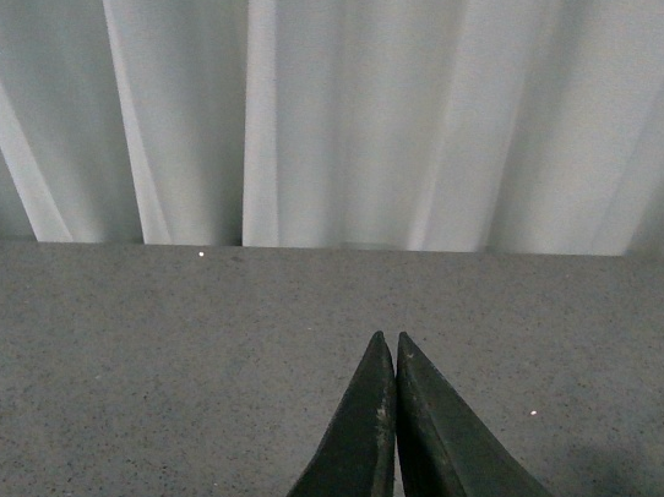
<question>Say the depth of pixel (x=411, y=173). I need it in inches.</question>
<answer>~22.3 inches</answer>
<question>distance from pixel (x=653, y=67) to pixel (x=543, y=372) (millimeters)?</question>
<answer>~312 millimeters</answer>
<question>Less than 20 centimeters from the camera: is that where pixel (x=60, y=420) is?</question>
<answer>no</answer>
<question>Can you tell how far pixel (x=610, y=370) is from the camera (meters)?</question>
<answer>~0.460 meters</answer>
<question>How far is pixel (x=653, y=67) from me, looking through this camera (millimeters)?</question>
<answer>~464 millimeters</answer>
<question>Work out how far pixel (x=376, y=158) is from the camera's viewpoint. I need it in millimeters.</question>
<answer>~556 millimeters</answer>
